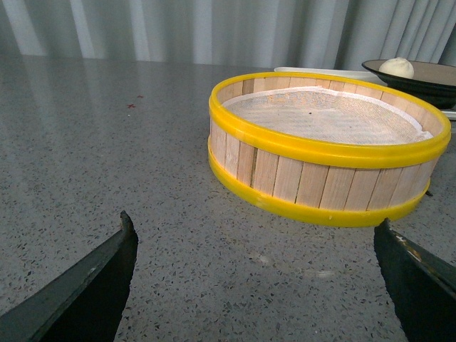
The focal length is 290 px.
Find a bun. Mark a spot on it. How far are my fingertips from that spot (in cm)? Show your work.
Where the fingertips would meet: pixel (252, 235), depth ≈ 10.2 cm
Bun: pixel (397, 68), depth ≈ 47.6 cm
Forward = object depth − fingertip depth = 47.6 − 10.2 = 37.4 cm
Right of the fingertips ≈ 27.8 cm
Down from the fingertips ≈ -20.3 cm
Total distance = √(forward² + right² + down²) = √(37.4² + 27.8² + (-20.3)²) = 50.8 cm
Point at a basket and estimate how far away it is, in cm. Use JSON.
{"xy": [328, 149], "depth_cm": 18.5}
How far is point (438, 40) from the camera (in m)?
0.69
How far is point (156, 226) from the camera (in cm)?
20.6
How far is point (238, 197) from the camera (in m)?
0.24
